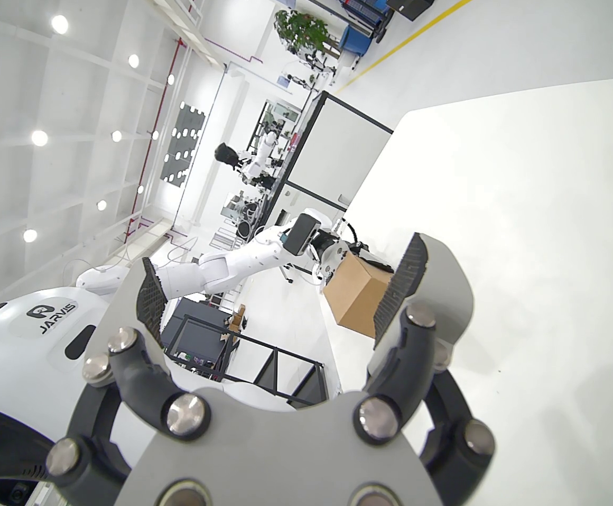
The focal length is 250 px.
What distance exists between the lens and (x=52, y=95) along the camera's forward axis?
282.9 cm

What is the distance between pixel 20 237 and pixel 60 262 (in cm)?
99.1

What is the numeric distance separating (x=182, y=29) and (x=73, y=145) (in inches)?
116.99

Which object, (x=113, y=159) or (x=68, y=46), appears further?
(x=113, y=159)

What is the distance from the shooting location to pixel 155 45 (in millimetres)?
3978

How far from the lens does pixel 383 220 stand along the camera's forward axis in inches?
24.76

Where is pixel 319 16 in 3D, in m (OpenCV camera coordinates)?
(0.254, -4.366, 4.328)

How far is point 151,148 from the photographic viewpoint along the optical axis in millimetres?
5344

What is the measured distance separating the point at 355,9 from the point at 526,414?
558.2 cm

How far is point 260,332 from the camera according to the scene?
12.363 feet

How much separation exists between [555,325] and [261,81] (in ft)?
21.698

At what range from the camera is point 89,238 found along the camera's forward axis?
4.556 meters

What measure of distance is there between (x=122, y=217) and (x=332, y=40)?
18.673ft

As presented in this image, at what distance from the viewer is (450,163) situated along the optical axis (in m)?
0.486

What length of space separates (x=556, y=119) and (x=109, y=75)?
5285mm

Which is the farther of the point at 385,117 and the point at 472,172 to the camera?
the point at 385,117

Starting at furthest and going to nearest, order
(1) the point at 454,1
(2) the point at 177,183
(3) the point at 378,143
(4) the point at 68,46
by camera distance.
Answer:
(2) the point at 177,183, (4) the point at 68,46, (1) the point at 454,1, (3) the point at 378,143

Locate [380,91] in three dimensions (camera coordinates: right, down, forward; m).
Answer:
(0.956, -2.106, 3.227)

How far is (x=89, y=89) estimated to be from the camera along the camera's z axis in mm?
3290

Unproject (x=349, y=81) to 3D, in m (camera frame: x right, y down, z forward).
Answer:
(0.848, -3.474, 4.954)

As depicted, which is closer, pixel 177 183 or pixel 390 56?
pixel 390 56

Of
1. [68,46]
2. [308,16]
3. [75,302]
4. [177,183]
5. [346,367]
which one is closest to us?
[75,302]

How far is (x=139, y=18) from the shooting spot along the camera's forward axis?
11.472ft
